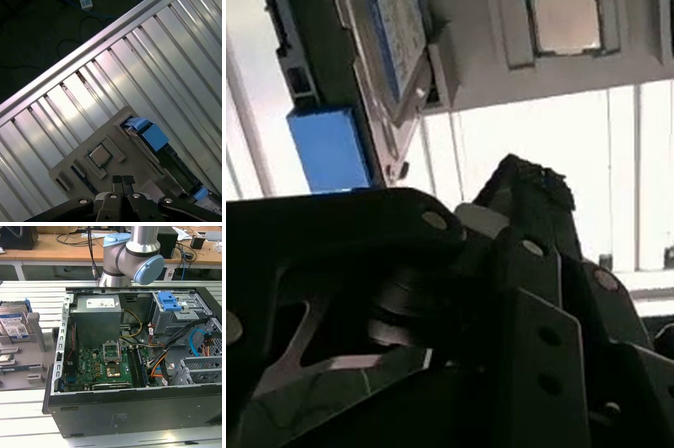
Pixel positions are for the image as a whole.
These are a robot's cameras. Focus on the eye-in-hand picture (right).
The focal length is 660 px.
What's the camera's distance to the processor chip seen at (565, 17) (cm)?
Approximately 31.8cm.
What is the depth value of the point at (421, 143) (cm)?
It's about 37.9cm away.
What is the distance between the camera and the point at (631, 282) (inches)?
Looks like 16.2in.
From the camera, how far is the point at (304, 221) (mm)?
The depth is 97mm.
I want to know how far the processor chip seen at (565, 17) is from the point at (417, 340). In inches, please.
9.7in or so.
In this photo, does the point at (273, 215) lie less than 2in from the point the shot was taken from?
no
